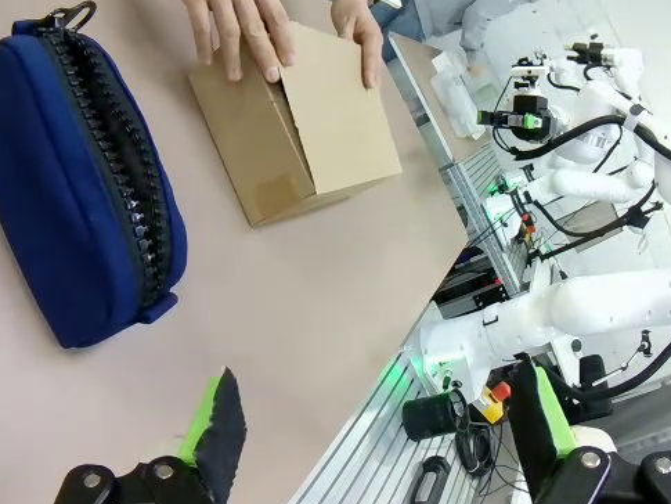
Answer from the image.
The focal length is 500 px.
- depth of the surface at column 139, row 371: 34 cm
- the surface at column 367, row 416 depth: 80 cm
- the surface at column 162, row 362 to the surface at column 311, row 317 dist: 20 cm
- the surface at column 311, row 317 camera depth: 53 cm
